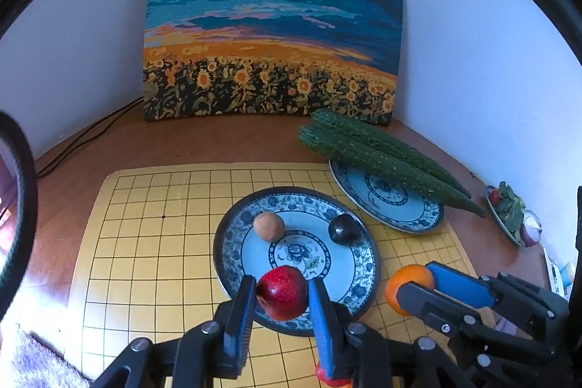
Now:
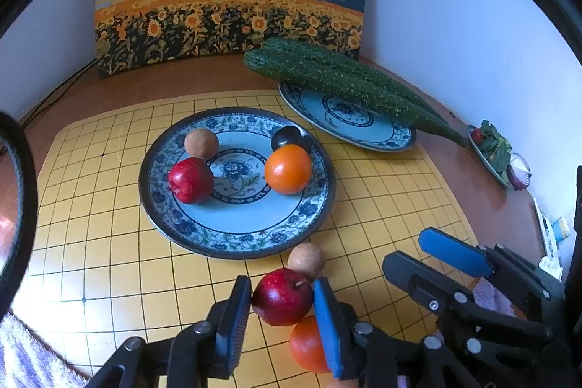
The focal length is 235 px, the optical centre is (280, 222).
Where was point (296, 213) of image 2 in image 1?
[349, 294]
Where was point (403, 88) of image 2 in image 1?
[435, 166]
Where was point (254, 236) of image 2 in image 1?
hidden
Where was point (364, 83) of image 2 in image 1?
[403, 165]
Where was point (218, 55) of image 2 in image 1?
[264, 114]
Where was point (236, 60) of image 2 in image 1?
[281, 122]
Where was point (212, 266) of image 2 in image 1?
[282, 340]
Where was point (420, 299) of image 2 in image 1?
on the gripper
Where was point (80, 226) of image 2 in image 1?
[146, 289]
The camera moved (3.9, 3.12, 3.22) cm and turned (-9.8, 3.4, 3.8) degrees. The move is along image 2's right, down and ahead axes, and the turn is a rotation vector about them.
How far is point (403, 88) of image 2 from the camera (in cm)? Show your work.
Same point in image 1: (435, 166)
Lens distortion: too large to triangulate
Depth ≈ 23.2 cm
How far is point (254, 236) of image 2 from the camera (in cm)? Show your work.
Same point in image 1: hidden, so can't triangulate
Depth ≈ 15.1 cm
